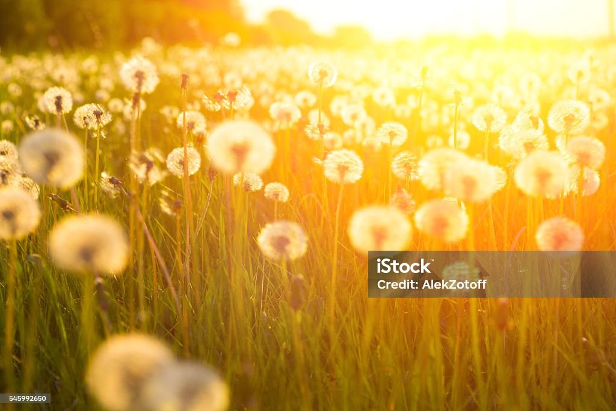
Determine whether the yellow dandelion puff located at [89, 245] is positioned farther from the camera than the surface at [586, 147].
=> no
camera to the surface at [71, 240] distance pls
Roughly is fine.
=> 46 centimetres
Tell me if the surface at [335, 166] is beyond 30 centimetres from the camera.
=> yes
What's the range from the camera to the surface at [49, 138]? Roughly is fine.
=> 52 centimetres
